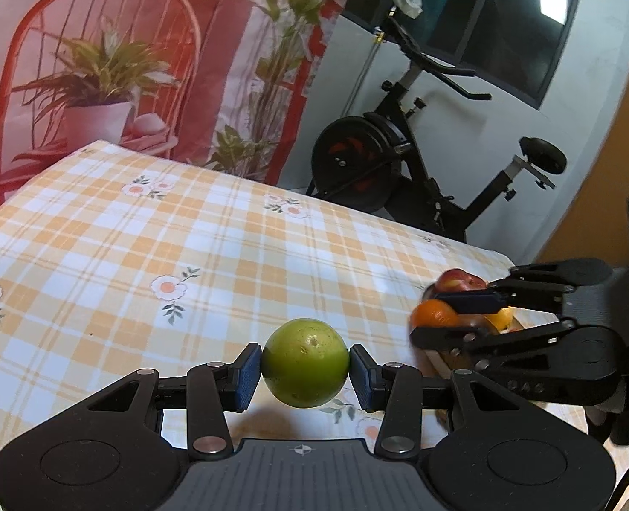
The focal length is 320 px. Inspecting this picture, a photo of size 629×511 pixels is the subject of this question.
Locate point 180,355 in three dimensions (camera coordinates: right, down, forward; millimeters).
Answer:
(-93, 68, 199)

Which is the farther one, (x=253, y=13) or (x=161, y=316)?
(x=253, y=13)

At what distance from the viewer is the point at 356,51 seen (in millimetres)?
1394

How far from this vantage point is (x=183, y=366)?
19.3 centimetres

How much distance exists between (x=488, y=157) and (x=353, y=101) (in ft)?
2.510

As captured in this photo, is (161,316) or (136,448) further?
(161,316)

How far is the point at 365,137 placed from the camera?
133.8 centimetres

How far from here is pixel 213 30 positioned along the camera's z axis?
0.521 metres

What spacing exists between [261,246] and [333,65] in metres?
1.398

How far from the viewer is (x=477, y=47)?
123.6 centimetres

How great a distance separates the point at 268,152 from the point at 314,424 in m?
0.894

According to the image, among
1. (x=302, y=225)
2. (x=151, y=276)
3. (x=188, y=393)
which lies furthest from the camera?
(x=302, y=225)

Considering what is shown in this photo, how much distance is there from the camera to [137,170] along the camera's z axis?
38.5 cm

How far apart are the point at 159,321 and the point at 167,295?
2.9cm

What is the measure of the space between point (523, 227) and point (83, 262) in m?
1.544

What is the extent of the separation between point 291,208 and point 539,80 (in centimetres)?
150.0

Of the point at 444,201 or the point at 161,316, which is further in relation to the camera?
the point at 444,201

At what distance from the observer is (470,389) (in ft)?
0.262

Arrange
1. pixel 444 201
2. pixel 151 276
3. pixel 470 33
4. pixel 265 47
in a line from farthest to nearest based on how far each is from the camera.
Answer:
pixel 470 33 → pixel 444 201 → pixel 265 47 → pixel 151 276

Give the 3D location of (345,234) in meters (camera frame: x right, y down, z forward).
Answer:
(0.042, -0.029, 0.433)

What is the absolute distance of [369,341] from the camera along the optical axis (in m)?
0.278

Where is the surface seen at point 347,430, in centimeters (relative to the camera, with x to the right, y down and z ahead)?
(2.4, 12.0, 19.6)

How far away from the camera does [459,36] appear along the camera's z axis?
127.4 cm
